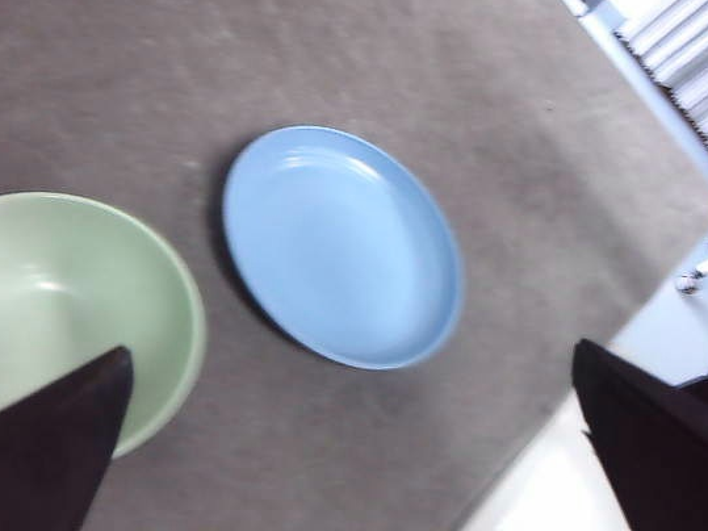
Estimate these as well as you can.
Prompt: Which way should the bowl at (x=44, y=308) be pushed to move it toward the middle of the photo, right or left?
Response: right

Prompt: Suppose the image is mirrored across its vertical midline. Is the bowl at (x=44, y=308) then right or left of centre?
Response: right

